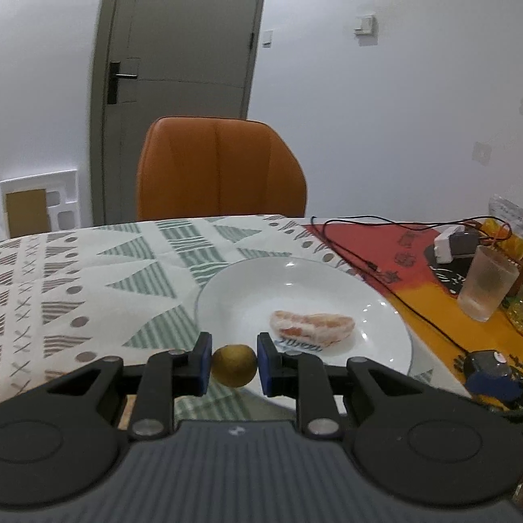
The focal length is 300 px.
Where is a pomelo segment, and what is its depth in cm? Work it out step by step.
Position in the image: (312, 328)
Edges: (310, 345), (312, 314)
Apparent size = √((312 − 310)² + (345 − 314)²) = 31 px
Actual size ≈ 3.0 cm
Distance from the camera = focal length × actual size / apparent size = 300 × 3.0 / 31 = 29.0 cm
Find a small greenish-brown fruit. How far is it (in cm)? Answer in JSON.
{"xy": [234, 365], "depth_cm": 12.5}
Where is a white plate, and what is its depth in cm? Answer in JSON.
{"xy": [235, 298], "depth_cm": 29.8}
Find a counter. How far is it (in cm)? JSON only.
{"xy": [38, 290], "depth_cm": 28.2}
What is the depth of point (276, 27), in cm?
118.2
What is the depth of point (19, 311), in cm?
25.2
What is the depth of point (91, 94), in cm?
119.3
